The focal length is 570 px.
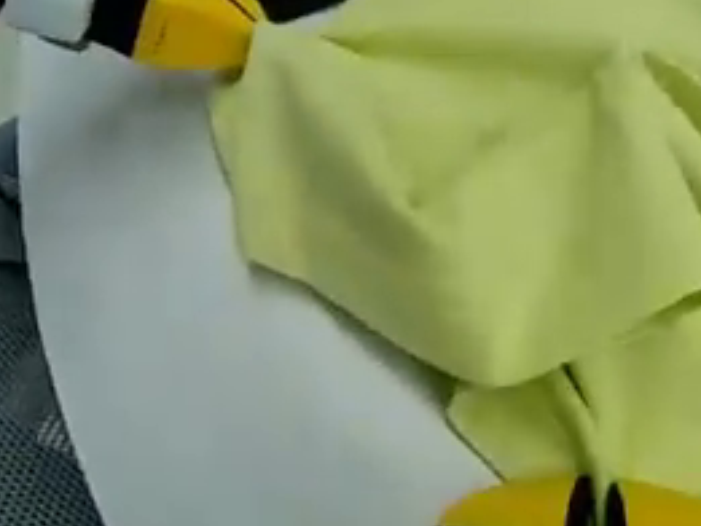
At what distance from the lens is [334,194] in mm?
145

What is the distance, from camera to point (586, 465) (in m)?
0.104

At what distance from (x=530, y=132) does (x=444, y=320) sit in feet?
0.173

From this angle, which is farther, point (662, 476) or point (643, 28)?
point (643, 28)

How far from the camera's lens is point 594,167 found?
11.4 cm

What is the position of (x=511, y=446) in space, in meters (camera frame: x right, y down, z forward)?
(0.033, 0.040, 0.116)

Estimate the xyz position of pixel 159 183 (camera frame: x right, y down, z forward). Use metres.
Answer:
(-0.073, -0.027, 0.202)

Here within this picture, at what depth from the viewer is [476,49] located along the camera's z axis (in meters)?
0.166

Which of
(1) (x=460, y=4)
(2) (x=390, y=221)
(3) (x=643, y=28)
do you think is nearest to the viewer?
(2) (x=390, y=221)

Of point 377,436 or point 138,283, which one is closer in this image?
point 377,436

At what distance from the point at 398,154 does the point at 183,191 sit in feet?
0.286

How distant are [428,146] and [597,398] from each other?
3.10 inches

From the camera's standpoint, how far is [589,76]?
0.444 feet

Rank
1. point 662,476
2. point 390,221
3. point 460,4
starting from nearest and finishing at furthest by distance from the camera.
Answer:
point 662,476
point 390,221
point 460,4

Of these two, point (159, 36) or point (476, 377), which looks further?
point (159, 36)

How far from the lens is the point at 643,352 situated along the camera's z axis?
107mm

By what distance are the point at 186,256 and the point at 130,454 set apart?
64 mm

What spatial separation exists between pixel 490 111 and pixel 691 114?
0.057 metres

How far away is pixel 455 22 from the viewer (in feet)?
0.580

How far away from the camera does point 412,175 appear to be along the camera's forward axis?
0.464ft

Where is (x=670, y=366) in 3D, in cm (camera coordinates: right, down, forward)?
(6.6, 2.3, 10.5)

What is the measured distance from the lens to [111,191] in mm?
212

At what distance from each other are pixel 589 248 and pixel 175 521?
132mm
